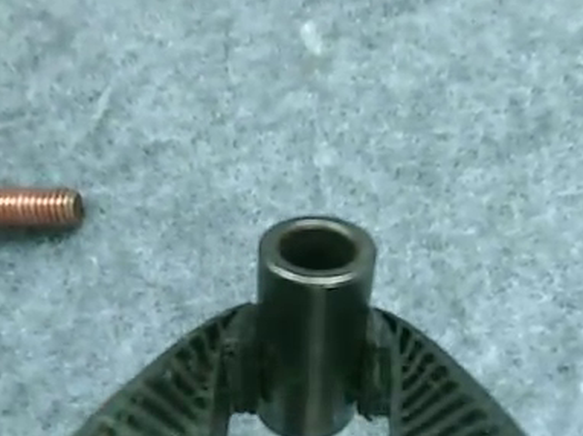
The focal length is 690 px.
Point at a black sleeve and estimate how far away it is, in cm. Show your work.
Position in the image: (312, 320)
Edge pixels: (257, 326), (366, 330)
Apparent size = sqrt((366 - 257)**2 + (330 - 326)**2) = 109 px
Actual size ~ 1.7 cm
Distance from the camera = focal length * actual size / apparent size = 690 * 1.7 / 109 = 10.8 cm
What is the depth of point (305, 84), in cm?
17.0
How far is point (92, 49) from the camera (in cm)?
17.5
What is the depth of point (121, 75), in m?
0.174
